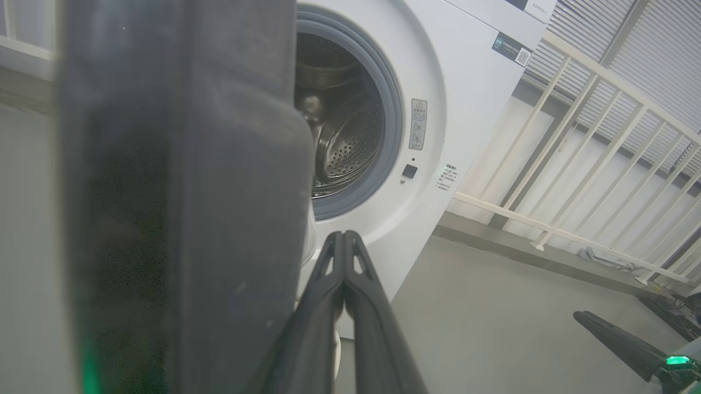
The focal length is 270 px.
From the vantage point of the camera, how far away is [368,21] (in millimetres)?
369

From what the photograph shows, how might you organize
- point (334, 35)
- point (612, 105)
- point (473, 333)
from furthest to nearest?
point (612, 105) → point (473, 333) → point (334, 35)

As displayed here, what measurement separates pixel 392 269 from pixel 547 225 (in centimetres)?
128.5

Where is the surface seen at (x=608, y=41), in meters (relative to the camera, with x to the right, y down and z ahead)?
(1.106, -0.639, 1.091)

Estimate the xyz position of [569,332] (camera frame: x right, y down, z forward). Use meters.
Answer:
(0.834, 0.541, 0.990)

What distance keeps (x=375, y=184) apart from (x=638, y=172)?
160.6 centimetres

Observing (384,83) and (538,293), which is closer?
(384,83)

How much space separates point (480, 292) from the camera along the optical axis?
3.436 ft

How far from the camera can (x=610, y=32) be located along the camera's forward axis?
3.515 feet

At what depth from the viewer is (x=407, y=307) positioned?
83.3 centimetres

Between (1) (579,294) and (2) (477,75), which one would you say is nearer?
(2) (477,75)

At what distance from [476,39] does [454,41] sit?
3.3 cm

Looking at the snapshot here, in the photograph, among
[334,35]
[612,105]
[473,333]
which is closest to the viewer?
[334,35]

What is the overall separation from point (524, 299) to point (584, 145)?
790 millimetres

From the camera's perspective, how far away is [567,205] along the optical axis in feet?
4.524

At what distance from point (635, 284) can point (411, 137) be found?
195.6cm

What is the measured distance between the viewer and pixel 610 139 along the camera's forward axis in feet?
4.136

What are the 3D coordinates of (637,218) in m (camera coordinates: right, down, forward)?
(1.517, 0.149, 1.353)

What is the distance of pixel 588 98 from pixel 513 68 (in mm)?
1164

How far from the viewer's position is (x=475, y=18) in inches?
14.68

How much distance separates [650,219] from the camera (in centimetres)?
135.4

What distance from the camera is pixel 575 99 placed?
1180 mm

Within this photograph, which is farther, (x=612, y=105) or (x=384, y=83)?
(x=612, y=105)
